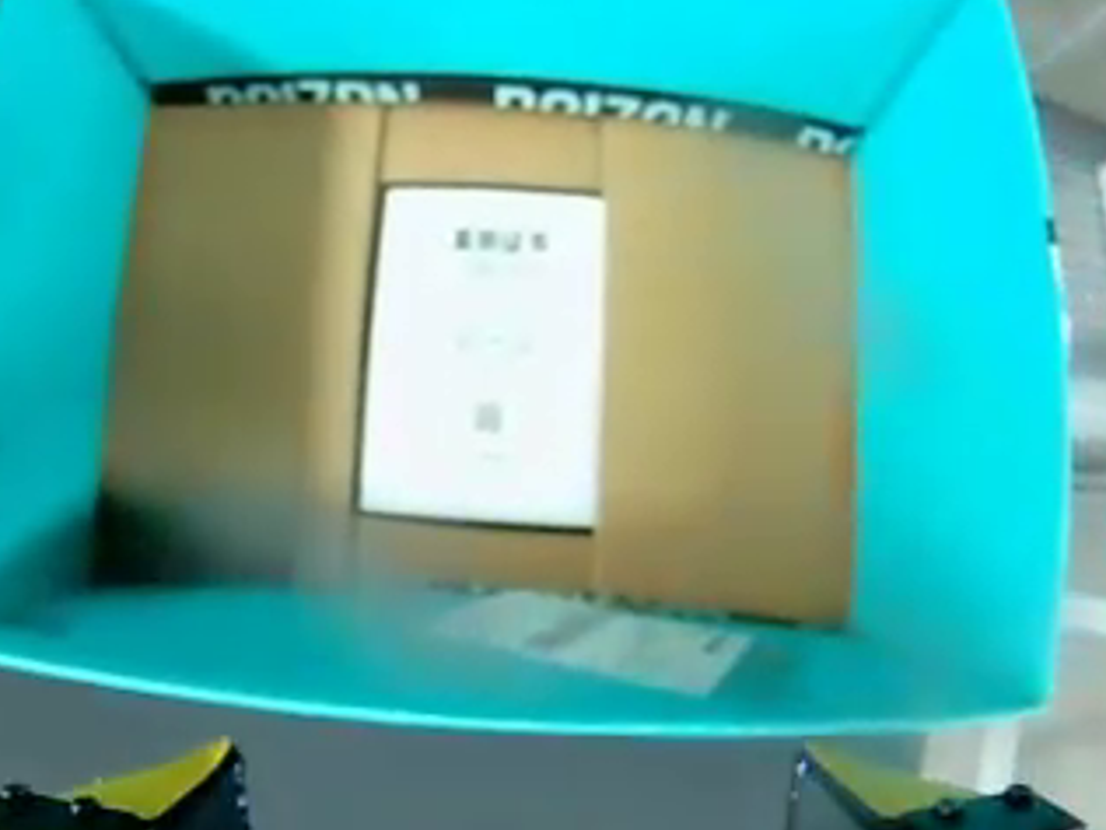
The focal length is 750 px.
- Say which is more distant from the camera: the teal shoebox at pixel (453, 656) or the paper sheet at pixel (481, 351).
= paper sheet
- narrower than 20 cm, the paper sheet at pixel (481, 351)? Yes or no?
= Yes
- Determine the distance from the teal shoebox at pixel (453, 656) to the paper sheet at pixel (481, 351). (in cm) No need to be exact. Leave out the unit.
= 16
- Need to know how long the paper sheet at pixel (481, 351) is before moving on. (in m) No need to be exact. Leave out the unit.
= 0.16
